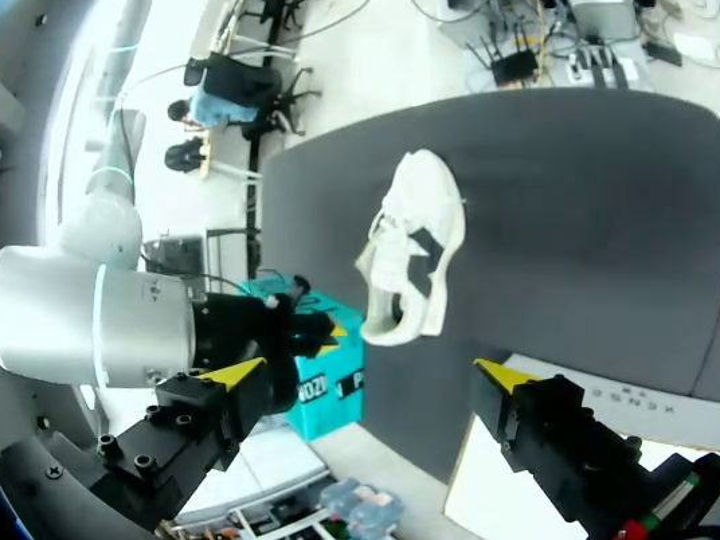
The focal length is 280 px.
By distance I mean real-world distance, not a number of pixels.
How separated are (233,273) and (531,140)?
10.972 ft

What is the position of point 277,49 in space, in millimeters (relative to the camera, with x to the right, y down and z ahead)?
(-900, -2286, 2206)

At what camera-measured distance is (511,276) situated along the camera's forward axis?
1.097 ft

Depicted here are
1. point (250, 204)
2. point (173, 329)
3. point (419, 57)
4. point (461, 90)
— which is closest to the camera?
point (173, 329)

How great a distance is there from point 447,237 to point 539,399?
0.334 m

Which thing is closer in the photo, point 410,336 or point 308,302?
point 410,336

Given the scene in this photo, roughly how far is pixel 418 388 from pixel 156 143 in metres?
3.304

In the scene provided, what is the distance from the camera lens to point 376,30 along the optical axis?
1394 millimetres

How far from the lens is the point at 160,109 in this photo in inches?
84.96

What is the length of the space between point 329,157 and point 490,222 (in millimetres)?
418

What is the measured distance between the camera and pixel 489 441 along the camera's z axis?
267 mm

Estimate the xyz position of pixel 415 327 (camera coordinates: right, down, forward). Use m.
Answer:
(0.077, 0.080, 0.383)

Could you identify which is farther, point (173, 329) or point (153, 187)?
point (153, 187)

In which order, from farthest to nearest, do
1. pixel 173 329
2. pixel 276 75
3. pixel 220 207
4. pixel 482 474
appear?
pixel 220 207, pixel 276 75, pixel 482 474, pixel 173 329

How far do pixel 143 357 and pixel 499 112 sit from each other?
1.535 feet

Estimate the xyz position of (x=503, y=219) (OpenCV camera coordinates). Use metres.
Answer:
(0.187, -0.065, 0.334)

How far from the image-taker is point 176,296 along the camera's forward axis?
181 mm

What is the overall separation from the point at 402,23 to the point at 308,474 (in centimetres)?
395.0

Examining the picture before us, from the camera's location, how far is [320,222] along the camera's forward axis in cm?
67.7

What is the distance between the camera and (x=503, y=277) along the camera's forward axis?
343 millimetres

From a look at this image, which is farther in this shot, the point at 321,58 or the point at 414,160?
the point at 321,58

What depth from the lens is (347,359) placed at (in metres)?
0.568

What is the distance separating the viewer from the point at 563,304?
280 mm
